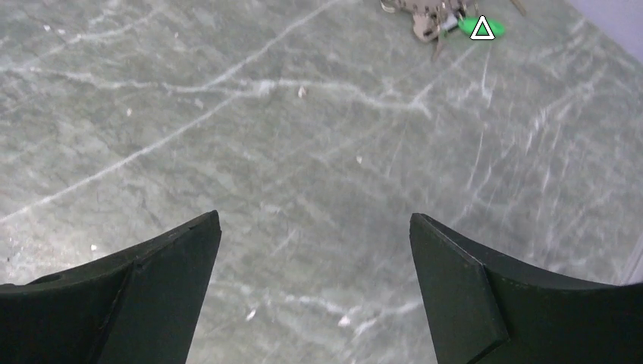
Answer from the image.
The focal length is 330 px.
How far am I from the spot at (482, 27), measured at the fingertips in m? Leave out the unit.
0.274
